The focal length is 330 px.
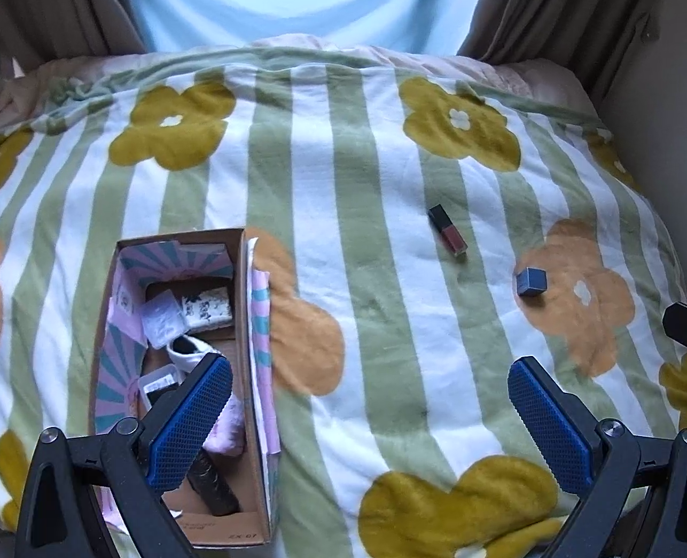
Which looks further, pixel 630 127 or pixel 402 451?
pixel 630 127

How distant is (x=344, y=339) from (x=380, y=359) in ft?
0.167

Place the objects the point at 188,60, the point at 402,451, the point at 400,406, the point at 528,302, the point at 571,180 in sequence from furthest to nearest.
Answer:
the point at 188,60
the point at 571,180
the point at 528,302
the point at 400,406
the point at 402,451

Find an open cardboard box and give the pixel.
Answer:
[256,365]

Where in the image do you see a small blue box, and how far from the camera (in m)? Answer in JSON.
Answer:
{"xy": [531, 282], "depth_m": 0.446}

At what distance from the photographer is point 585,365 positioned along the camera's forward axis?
0.399 meters

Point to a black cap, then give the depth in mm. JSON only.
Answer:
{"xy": [440, 217], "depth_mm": 483}

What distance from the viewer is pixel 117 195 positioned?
43.2 centimetres

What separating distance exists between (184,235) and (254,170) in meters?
0.194

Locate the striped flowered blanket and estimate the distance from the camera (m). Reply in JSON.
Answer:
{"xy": [372, 285], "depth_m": 0.452}

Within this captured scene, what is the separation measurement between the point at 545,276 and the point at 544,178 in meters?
0.214

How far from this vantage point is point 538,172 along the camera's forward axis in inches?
20.88

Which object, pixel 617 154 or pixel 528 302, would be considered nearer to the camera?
pixel 528 302

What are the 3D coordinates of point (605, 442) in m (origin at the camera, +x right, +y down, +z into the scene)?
(0.063, 0.042, 0.054)

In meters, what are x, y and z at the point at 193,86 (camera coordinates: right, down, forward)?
(-0.327, -0.397, 0.554)

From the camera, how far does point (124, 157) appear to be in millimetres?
462

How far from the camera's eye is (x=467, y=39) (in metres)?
0.723

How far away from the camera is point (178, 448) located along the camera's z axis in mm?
74

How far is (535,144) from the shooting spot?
56.0 cm

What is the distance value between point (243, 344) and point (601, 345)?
1.759 feet

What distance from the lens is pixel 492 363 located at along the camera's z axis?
0.410 metres
